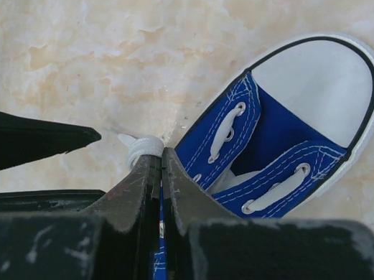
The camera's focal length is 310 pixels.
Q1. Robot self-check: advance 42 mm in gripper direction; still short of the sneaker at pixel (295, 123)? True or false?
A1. false

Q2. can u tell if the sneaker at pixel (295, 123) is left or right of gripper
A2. Easy: right.

